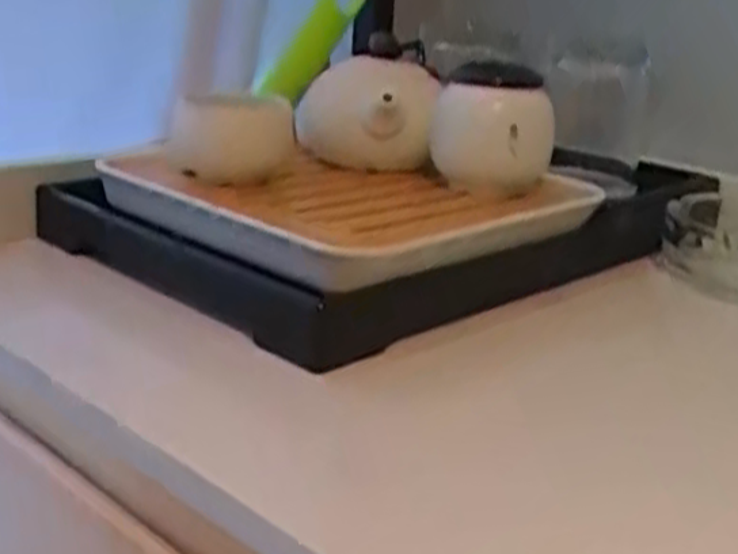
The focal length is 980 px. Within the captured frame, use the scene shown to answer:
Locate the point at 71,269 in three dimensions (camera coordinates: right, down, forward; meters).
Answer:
(-0.151, -0.004, 0.493)

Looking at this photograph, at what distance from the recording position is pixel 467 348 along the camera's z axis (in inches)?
17.74

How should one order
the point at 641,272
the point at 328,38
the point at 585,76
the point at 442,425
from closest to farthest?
the point at 442,425 < the point at 641,272 < the point at 585,76 < the point at 328,38

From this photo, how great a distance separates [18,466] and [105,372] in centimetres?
6.9

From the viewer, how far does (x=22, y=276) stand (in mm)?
501

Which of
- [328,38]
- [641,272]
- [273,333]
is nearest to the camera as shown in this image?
[273,333]

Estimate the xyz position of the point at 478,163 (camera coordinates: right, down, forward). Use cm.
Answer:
(5.6, -5.9, 50.4)

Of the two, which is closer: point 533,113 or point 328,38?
point 533,113

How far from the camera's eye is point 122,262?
0.488 meters

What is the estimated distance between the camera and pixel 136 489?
0.377 m

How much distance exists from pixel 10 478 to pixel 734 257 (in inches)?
15.50

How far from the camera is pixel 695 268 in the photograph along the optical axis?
1.772ft

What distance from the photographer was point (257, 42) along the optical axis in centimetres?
63.1

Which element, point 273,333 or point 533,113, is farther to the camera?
point 533,113

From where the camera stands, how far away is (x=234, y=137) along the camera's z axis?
61.9 centimetres

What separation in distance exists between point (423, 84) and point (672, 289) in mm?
178

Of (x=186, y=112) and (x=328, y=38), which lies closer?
(x=186, y=112)

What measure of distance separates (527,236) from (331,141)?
0.128m

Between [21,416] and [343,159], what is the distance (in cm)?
22.3

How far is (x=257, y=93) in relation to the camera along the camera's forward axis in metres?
0.638

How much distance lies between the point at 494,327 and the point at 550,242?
0.061 metres

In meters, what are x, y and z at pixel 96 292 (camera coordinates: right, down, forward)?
(-0.132, 0.008, 0.474)

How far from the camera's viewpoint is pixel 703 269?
21.32 inches
